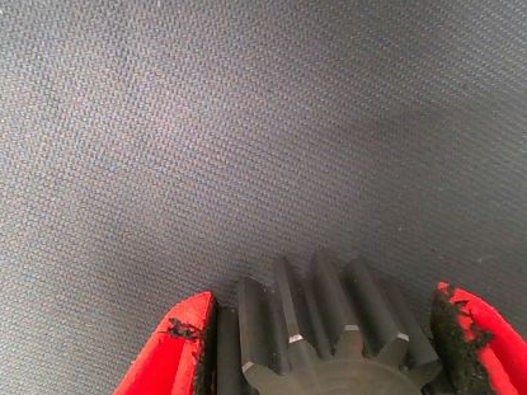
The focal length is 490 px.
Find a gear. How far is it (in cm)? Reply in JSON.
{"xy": [330, 367], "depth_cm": 7.6}
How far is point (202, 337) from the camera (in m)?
0.08
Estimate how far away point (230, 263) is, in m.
0.09
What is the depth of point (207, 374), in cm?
8.0
